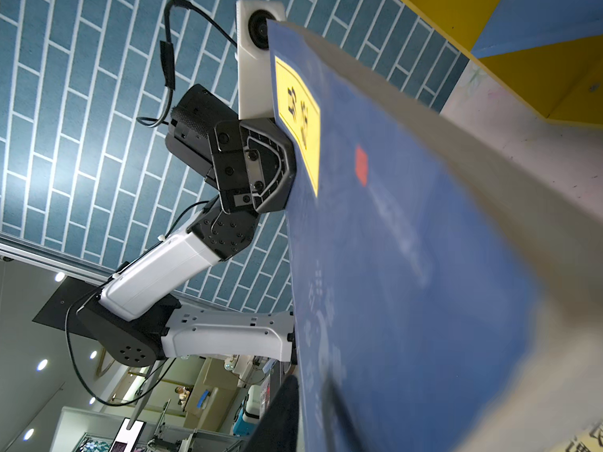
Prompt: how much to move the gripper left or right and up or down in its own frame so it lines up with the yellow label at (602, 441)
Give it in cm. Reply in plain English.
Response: In the tool frame, pointing the fingers straight at the yellow label at (602, 441) calls for a shift of 18.3 centimeters to the right and 11.5 centimeters down.

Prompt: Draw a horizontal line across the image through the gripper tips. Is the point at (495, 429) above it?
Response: No.

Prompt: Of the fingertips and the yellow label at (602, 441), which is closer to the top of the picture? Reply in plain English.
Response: The fingertips are nearer the top of the picture than the yellow label at (602, 441).

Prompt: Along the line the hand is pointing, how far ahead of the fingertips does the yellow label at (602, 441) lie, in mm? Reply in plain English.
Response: Depth-wise, along the approach, the yellow label at (602, 441) lies in front of the fingers by 40 millimeters.

